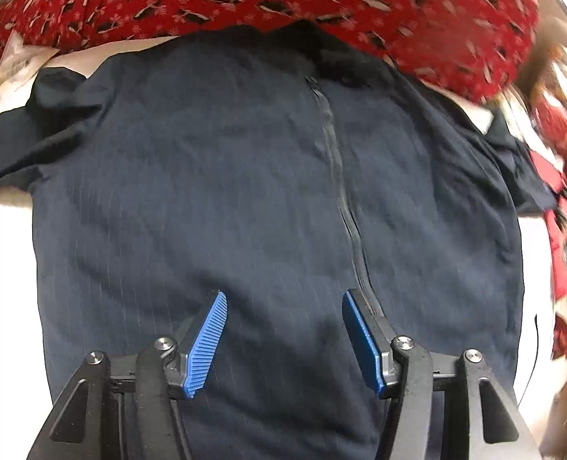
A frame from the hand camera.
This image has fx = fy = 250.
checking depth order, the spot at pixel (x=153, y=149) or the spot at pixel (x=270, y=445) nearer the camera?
The spot at pixel (x=270, y=445)
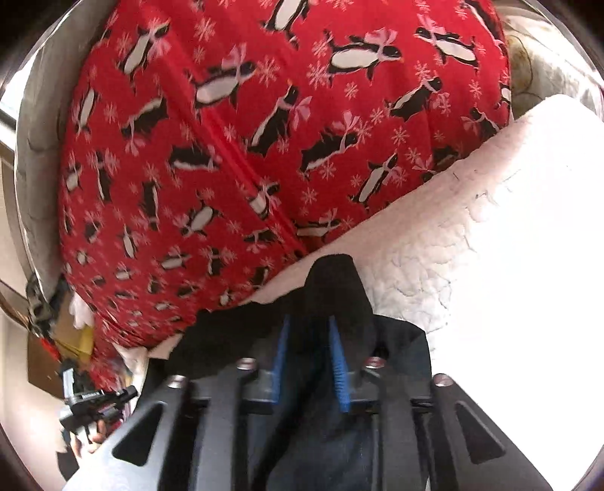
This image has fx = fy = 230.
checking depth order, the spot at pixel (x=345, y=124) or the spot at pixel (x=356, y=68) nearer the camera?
The spot at pixel (x=356, y=68)
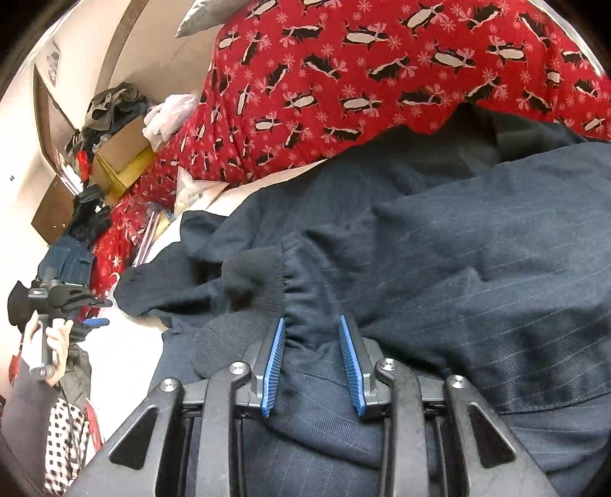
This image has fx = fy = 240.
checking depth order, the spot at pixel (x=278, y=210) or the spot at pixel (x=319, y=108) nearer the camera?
The spot at pixel (x=278, y=210)
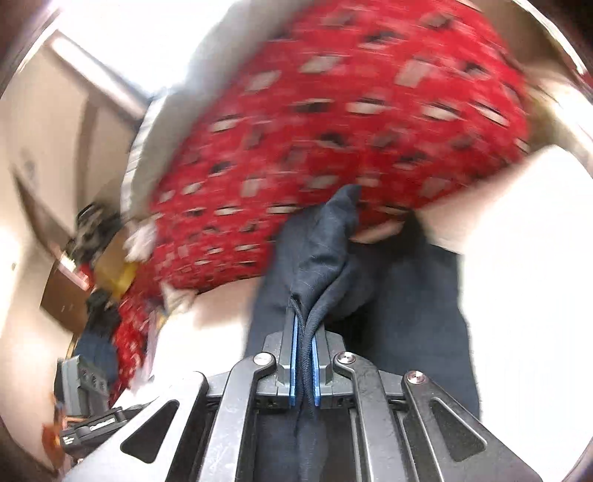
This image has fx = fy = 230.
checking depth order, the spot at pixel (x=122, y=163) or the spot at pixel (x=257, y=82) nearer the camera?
The spot at pixel (x=257, y=82)
